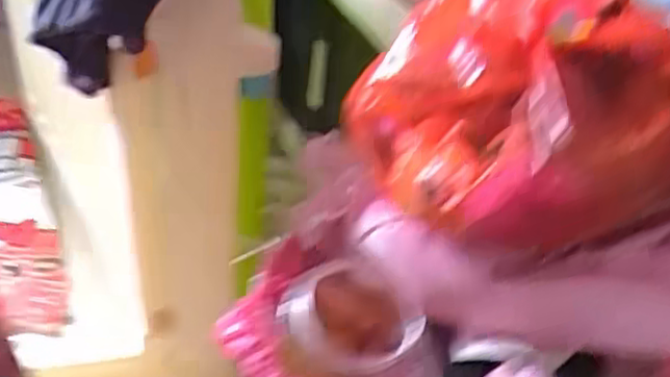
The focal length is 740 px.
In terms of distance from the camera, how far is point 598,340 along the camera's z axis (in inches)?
20.40

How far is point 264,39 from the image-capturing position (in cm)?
64.6

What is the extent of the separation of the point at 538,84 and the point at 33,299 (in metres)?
0.750

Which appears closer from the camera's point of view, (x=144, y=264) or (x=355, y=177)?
(x=355, y=177)

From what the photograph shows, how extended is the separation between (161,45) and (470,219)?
30.6 cm

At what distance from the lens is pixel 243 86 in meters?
0.658

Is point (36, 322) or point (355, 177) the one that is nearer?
point (355, 177)

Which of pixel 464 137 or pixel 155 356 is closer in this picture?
pixel 464 137

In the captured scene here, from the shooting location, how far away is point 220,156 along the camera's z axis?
0.744 metres

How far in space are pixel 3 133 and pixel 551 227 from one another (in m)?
0.995

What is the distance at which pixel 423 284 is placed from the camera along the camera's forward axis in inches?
21.41

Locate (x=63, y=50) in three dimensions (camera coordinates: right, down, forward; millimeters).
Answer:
(-214, -109, 580)

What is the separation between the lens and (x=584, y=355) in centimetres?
55.2

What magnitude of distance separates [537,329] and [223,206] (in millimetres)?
397

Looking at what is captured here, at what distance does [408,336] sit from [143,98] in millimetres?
341

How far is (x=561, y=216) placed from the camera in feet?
1.589

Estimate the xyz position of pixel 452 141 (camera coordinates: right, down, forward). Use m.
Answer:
(0.076, -0.031, 0.486)

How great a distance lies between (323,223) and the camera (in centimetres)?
60.1

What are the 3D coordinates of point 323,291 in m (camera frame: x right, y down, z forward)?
(-0.010, 0.081, 0.592)

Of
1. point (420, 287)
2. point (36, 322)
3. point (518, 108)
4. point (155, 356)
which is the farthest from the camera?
point (36, 322)

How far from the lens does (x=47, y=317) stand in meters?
0.956

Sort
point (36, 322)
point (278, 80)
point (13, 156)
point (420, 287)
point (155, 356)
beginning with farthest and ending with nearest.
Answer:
point (13, 156) > point (36, 322) > point (155, 356) > point (278, 80) > point (420, 287)

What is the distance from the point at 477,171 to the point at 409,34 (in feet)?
0.409
